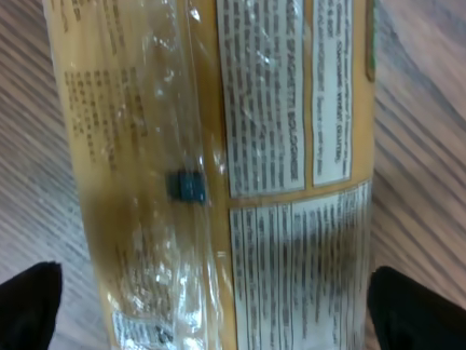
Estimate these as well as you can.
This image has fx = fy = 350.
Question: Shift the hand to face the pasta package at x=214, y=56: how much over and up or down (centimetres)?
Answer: 0.0 centimeters left and 6.0 centimeters up

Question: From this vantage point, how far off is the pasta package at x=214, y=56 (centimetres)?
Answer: 6.8 centimeters

